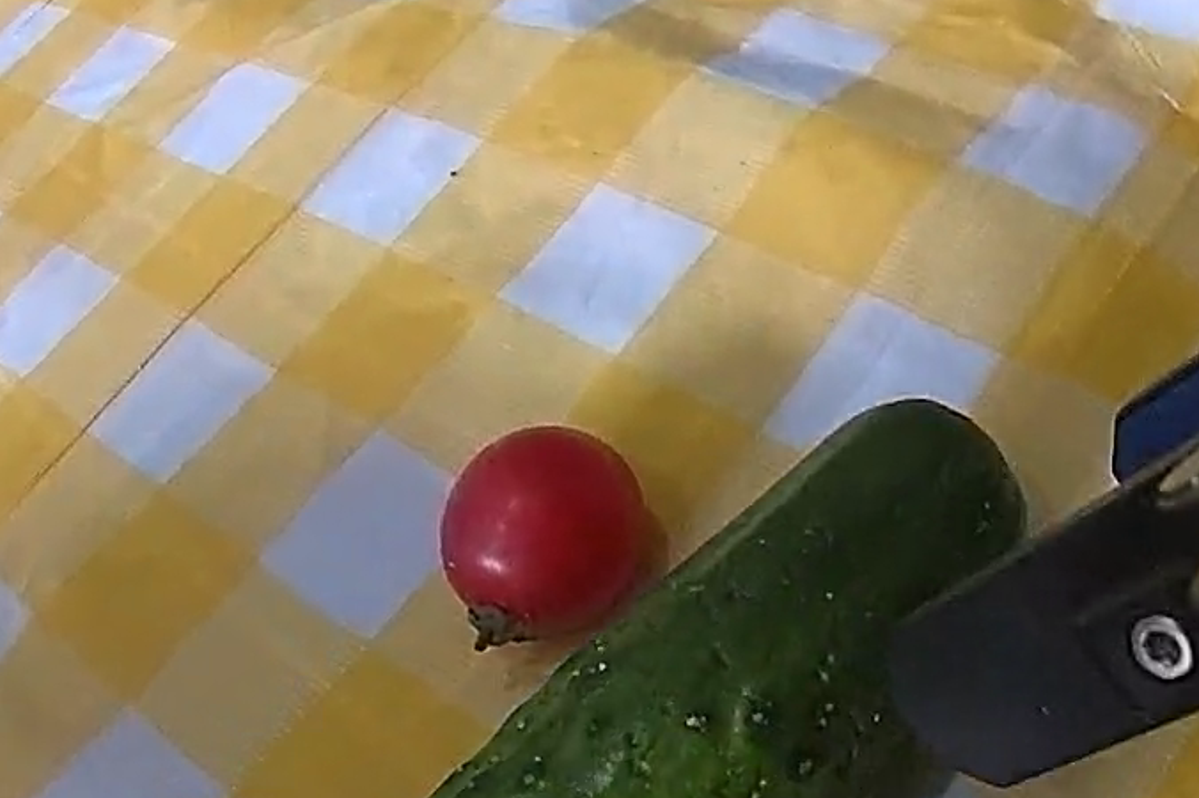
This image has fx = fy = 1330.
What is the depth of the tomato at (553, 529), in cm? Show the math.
Physical size ≈ 3.1 cm
Opposite edges: (448, 581), (641, 487)
Size in pixels = √((641 - 448)² + (581 - 487)²) = 215 px
Depth = focal length · physical size / size in pixels = 1330 · 3.1 / 215 = 19.2 cm
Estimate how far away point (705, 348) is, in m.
0.213
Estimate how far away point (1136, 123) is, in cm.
21.2
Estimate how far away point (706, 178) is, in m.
0.231
